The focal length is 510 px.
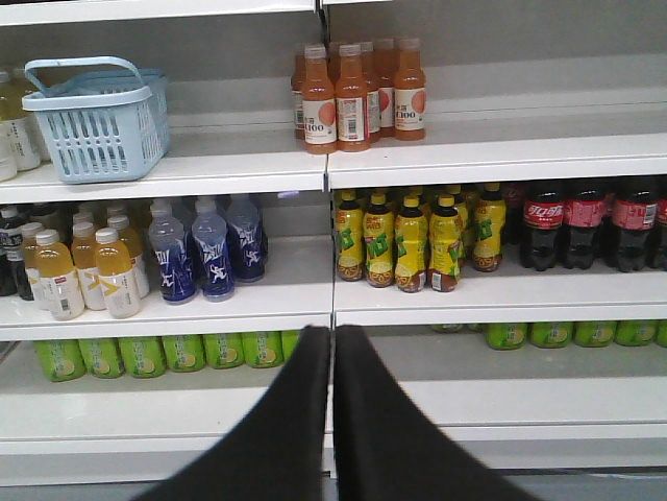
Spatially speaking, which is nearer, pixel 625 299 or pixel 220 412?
pixel 625 299

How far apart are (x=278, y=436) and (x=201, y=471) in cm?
1.3

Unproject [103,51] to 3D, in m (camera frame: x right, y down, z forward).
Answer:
(-0.515, -0.416, 1.175)

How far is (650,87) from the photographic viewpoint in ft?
3.83

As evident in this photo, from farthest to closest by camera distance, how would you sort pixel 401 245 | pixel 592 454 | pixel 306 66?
1. pixel 592 454
2. pixel 401 245
3. pixel 306 66

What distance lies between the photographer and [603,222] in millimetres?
1119

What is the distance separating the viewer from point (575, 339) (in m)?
1.29

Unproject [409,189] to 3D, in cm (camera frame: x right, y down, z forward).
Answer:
(15.8, -9.3, 104.8)

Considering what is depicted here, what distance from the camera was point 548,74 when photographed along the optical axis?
3.822 feet

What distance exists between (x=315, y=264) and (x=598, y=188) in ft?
2.09

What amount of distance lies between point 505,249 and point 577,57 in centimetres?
45.4

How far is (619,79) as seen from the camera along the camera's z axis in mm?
1164

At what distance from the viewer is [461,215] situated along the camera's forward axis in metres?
1.04

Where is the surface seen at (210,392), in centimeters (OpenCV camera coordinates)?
(-28.6, 37.2, 122.3)

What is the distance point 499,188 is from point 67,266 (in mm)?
902

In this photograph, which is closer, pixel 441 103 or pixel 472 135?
pixel 472 135

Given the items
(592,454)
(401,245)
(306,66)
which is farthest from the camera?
(592,454)

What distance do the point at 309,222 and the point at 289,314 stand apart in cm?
35.6

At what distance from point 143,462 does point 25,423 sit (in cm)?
27.8

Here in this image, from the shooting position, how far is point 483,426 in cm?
108.0

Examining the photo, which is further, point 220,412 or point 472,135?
point 220,412

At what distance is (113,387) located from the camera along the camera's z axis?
1253 mm

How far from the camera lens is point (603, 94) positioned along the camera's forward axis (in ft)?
3.87
